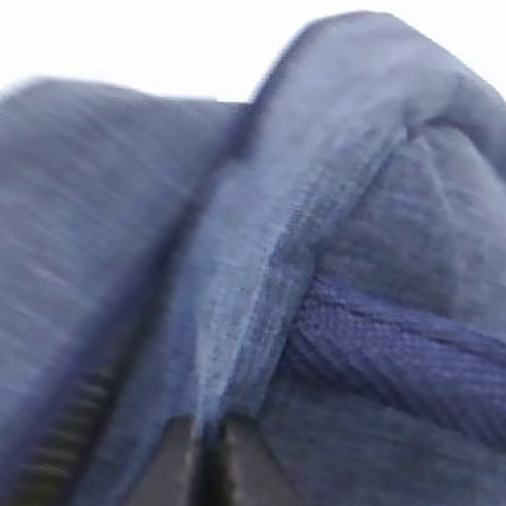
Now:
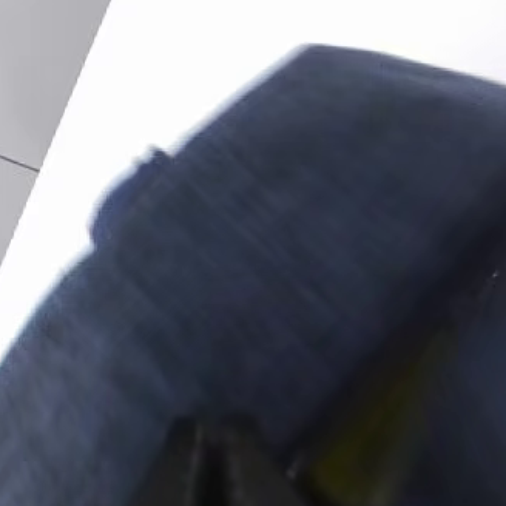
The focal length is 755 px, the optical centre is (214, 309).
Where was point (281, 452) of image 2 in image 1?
moved
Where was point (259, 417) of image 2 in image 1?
moved
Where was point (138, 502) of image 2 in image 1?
on the gripper
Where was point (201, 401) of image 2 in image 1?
moved
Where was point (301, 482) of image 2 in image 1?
moved
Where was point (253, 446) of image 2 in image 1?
on the gripper
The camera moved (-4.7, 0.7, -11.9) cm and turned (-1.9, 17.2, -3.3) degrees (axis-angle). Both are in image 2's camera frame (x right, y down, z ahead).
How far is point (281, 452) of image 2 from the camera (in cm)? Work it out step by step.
Same point in image 1: it moved, so can't triangulate
Estimated depth ≈ 12.1 cm
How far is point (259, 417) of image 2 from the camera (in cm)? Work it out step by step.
Same point in image 1: it moved, so can't triangulate
Estimated depth ≈ 12.0 cm
